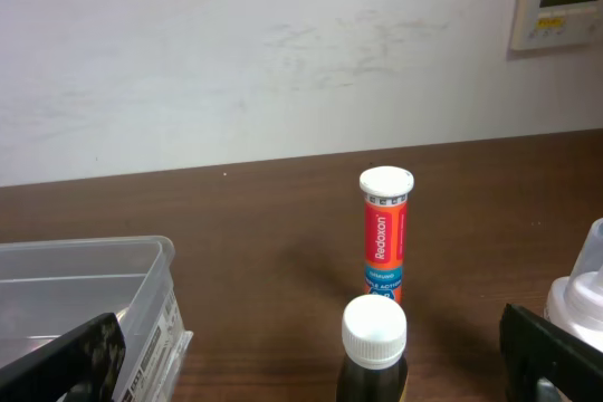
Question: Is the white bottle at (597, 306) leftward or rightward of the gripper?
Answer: The white bottle at (597, 306) is positioned to the gripper's right.

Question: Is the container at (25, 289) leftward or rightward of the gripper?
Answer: The container at (25, 289) is positioned to the gripper's left.

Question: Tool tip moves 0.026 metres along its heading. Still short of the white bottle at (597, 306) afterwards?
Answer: yes

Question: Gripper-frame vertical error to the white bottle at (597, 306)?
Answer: The TCP, moving up or down in the end effector's frame to center on the white bottle at (597, 306), needs to go 0.045 metres down.

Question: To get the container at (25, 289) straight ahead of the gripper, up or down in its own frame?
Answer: In the gripper's frame, the vertical direction toward the container at (25, 289) is down.

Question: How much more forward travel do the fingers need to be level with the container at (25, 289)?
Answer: Moving straight along its axis, the tool tip reaches the level of the container at (25, 289) after 0.163 metres.

